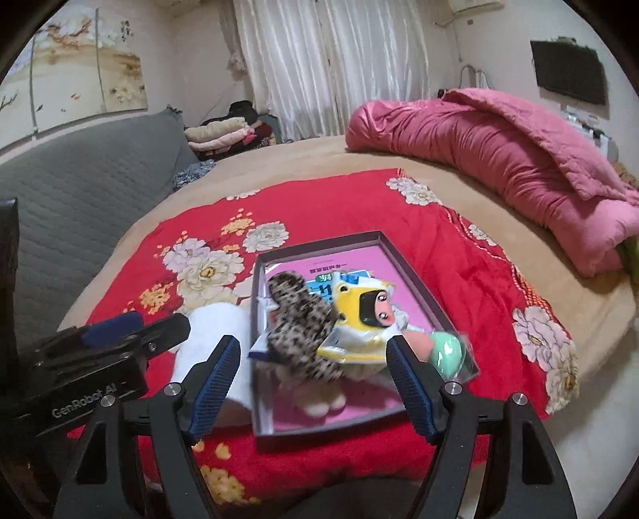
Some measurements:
Pixel (x=331, y=101) appears at a camera distance of 231.2 cm.
Looking through the camera, pixel (x=215, y=373) is about 8.4 cm away.
The photo places pixel (x=366, y=409) at a depth of 21.6 cm.
Of pixel (x=340, y=386) and pixel (x=155, y=313), the shallower in depth is pixel (x=340, y=386).
The camera's distance to pixel (x=230, y=86) is greater than its distance to pixel (x=258, y=440) by 187.3 cm.
